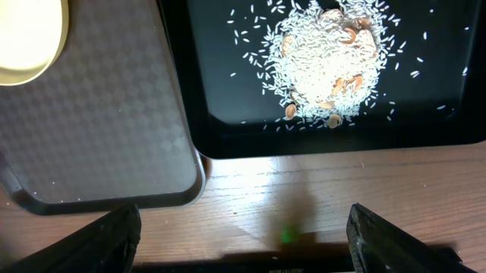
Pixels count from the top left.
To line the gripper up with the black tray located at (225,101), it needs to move 18 millimetres left.
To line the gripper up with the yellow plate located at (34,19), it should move 220 millimetres left and 76 millimetres up.
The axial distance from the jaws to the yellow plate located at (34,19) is 214 millimetres.
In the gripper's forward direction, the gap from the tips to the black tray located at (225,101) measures 184 millimetres.
